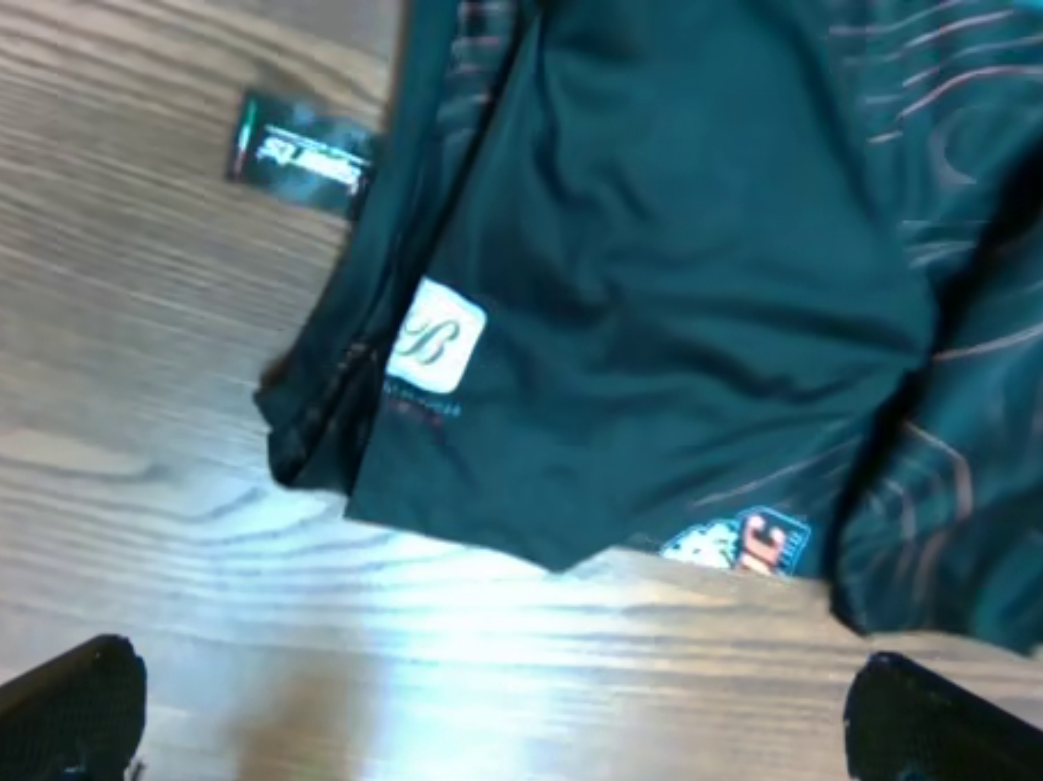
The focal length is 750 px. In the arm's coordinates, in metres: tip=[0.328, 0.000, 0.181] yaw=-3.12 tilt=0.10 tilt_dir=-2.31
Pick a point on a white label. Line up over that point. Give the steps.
White label: pixel (444, 320)
Going straight down, the gripper lands at: (463, 329)
Offset right in the image ~ -0.006 m
Offset up in the image ~ 0.003 m
Image right, in the arm's axes = (cos(yaw), sin(yaw)) = (cos(-3.12), sin(-3.12)) = (-1.000, -0.022)
Image up, in the arm's axes = (-sin(yaw), cos(yaw)) = (0.022, -1.000)
Move = offset right * image right + offset up * image up = -0.006 * (-1.000, -0.022) + 0.003 * (0.022, -1.000) = (0.006, -0.003) m
Goal = tip + move = (0.328, 0.000) + (0.006, -0.003) = (0.334, -0.003) m
Distance to move = sqrt(0.006**2 + (-0.003)**2) = 0.007 m
Lined up already (within 0.02 m)? 0.007 < 0.02, so yes
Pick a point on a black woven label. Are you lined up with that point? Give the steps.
Black woven label: pixel (302, 152)
Going straight down, the gripper lands at: (463, 329)
Offset right in the image ~ -0.052 m
Offset up in the image ~ 0.055 m
Image right, in the arm's axes = (cos(yaw), sin(yaw)) = (cos(-3.12), sin(-3.12)) = (-1.000, -0.022)
Image up, in the arm's axes = (-sin(yaw), cos(yaw)) = (0.022, -1.000)
Move = offset right * image right + offset up * image up = -0.052 * (-1.000, -0.022) + 0.055 * (0.022, -1.000) = (0.053, -0.054) m
Goal = tip + move = (0.328, 0.000) + (0.053, -0.054) = (0.381, -0.054) m
Distance to move = sqrt(0.053**2 + (-0.054)**2) = 0.076 m
Lined up (within 0.02 m)? 0.076 >= 0.02, so no
